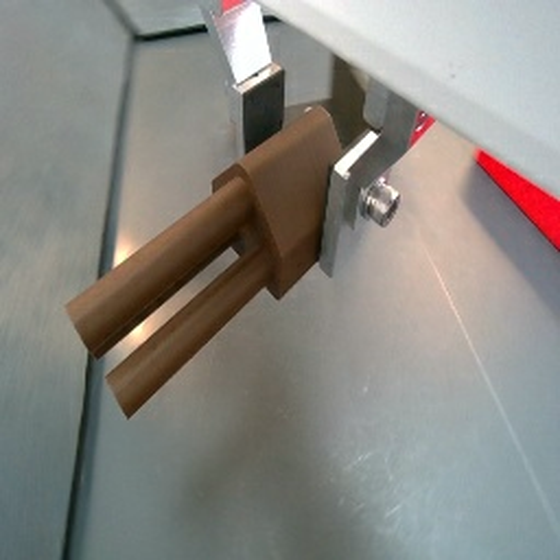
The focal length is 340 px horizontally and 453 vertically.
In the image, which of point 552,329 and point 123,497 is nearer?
point 123,497

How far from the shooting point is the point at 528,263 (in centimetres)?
25.4

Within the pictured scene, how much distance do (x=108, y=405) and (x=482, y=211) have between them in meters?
0.304

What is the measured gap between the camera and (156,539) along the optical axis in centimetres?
18.0

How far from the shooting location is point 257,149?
12.0cm

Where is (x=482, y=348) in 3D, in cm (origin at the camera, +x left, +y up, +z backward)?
(-13.7, -3.3, -22.3)

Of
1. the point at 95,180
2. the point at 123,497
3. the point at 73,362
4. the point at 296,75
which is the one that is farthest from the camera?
the point at 296,75

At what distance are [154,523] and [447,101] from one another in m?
0.197

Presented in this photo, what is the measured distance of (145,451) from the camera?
0.201 metres

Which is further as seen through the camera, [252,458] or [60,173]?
[60,173]

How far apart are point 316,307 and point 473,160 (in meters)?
0.194

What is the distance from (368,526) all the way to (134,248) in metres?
0.224

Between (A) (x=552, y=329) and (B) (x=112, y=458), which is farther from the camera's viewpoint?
(A) (x=552, y=329)

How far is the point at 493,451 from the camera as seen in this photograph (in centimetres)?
19.3

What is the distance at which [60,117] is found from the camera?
0.295m

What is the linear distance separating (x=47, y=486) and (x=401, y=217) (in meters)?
0.274

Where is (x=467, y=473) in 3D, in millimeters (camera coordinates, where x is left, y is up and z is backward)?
(-107, -80, -188)

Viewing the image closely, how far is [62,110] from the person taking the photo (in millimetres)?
301

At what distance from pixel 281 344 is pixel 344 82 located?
0.622ft

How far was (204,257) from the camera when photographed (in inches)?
4.38

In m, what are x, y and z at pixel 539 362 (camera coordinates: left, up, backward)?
(-0.170, -0.038, -0.217)

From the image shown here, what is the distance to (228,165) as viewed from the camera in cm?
32.3

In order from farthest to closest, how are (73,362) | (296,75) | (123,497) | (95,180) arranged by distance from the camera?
(296,75) > (95,180) > (73,362) > (123,497)
